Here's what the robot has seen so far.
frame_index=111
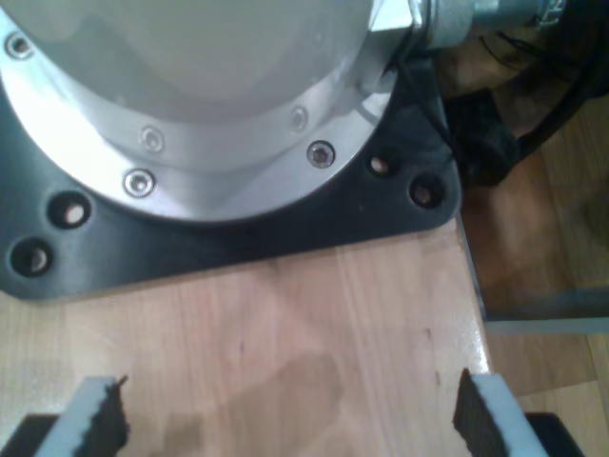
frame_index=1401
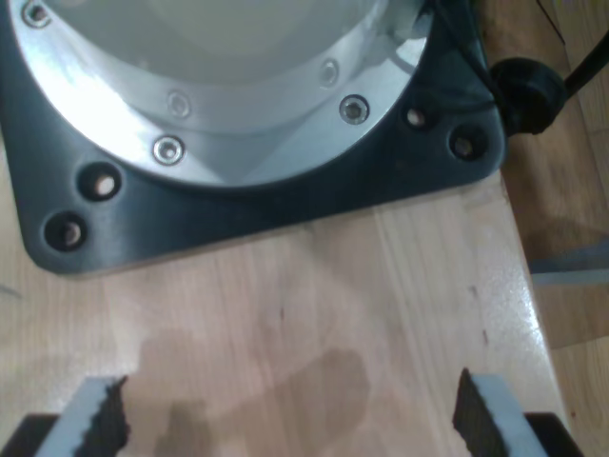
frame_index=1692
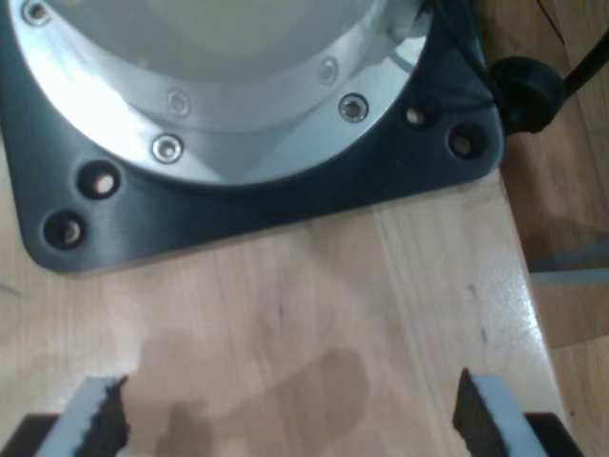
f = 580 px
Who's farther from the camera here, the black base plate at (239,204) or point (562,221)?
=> point (562,221)
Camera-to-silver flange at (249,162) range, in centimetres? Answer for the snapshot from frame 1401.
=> ~16.7 cm
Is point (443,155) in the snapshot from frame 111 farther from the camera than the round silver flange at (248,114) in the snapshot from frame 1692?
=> yes
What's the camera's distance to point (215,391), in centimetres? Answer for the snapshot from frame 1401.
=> ~17.5 cm
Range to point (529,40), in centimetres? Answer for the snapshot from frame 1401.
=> ~108.3 cm
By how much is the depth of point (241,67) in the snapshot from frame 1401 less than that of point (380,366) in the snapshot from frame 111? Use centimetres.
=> 5.3 cm
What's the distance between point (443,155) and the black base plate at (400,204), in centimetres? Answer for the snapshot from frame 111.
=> ~2.4 cm
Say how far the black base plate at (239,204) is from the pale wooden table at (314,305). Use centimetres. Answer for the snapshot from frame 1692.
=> ~3.9 cm
